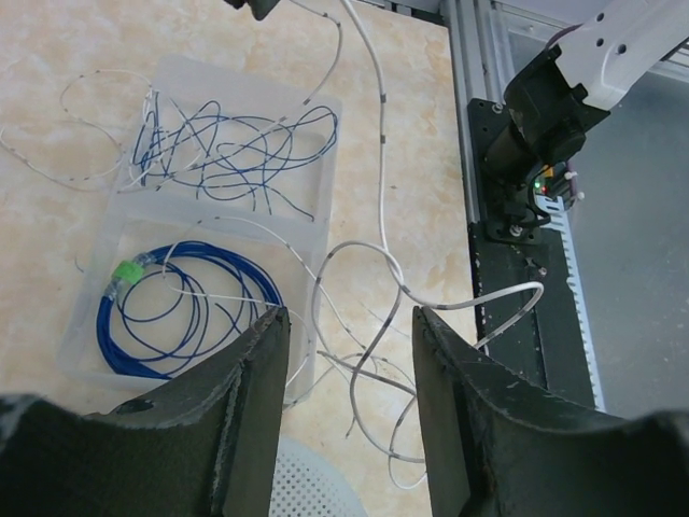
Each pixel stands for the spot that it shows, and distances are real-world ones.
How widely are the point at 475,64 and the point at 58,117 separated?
0.499m

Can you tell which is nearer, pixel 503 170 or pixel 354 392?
pixel 354 392

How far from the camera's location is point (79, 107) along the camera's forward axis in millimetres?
439

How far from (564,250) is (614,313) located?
3.45 inches

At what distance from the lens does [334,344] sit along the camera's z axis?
0.414 metres

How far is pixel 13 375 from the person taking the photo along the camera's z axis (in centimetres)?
33.8

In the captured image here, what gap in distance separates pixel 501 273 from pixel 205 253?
0.301m

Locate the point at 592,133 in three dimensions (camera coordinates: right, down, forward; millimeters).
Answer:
(339, -171, 628)

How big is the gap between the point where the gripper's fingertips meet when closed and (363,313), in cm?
28.7

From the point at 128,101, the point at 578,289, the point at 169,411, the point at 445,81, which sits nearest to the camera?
the point at 169,411

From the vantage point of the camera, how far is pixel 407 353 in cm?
42.9

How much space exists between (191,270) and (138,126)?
0.526 ft

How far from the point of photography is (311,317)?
1.368 feet

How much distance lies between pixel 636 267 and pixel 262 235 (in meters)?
0.442

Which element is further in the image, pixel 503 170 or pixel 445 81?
pixel 445 81

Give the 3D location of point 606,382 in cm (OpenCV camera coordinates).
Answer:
(26.9, 12.8, 47.1)

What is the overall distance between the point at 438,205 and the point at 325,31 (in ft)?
0.862

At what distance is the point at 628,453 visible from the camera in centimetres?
3.5

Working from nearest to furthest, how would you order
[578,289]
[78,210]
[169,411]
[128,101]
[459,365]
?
[169,411]
[459,365]
[78,210]
[128,101]
[578,289]

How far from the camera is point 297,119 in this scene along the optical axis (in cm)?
49.5

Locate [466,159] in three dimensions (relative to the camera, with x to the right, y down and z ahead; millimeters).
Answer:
(144, -116, 548)

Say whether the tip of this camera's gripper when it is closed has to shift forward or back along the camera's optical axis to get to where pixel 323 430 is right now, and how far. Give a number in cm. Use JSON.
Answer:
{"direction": "forward", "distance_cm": 23.3}

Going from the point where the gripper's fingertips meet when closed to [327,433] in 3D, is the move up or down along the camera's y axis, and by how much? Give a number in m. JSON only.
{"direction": "down", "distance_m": 0.124}

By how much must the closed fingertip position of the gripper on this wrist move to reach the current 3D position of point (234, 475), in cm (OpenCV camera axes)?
(-2.0, 1.6, -7.4)

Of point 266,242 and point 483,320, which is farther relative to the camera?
point 483,320

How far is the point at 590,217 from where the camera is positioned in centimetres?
56.1

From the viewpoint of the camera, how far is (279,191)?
1.492 ft
